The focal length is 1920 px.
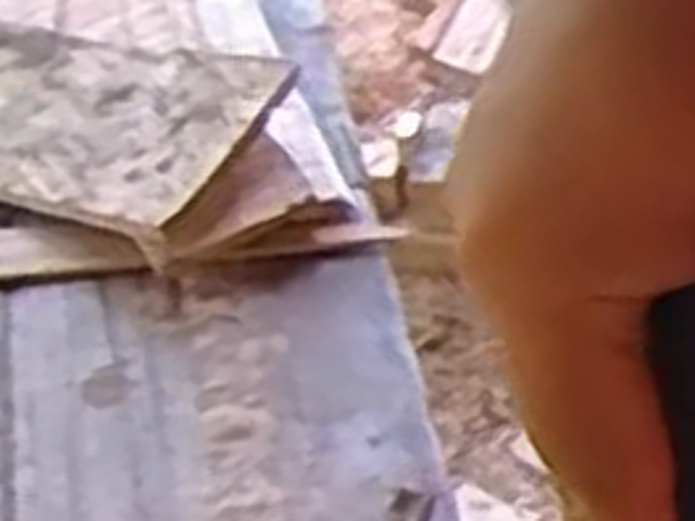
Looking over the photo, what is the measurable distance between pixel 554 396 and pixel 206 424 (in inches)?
13.30

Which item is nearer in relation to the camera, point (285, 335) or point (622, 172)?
point (622, 172)

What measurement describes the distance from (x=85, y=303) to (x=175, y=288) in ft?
0.110

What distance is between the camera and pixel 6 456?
63.4 cm

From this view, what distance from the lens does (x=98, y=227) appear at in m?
0.702

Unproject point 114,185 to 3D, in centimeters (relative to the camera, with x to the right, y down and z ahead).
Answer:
(-8.1, -2.7, 69.2)

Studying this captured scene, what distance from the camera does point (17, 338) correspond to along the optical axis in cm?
67.8

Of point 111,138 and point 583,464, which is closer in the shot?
point 583,464

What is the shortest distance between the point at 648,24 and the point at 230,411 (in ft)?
1.220

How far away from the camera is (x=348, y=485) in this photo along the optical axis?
1.981 ft

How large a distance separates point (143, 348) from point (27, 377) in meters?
0.039

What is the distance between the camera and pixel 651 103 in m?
0.286

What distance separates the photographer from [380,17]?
199.0 cm

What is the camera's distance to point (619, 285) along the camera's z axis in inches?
11.74

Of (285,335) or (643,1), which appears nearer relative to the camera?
(643,1)

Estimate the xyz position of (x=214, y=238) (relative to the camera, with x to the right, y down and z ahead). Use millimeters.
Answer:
(-46, -8, 678)

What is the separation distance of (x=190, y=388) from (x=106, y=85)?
0.149m

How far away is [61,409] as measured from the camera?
647mm

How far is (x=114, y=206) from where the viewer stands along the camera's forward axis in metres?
0.682

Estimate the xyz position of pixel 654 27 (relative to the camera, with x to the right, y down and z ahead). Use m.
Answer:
(0.046, -0.035, 0.284)

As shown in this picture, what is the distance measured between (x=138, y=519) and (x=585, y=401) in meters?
0.318
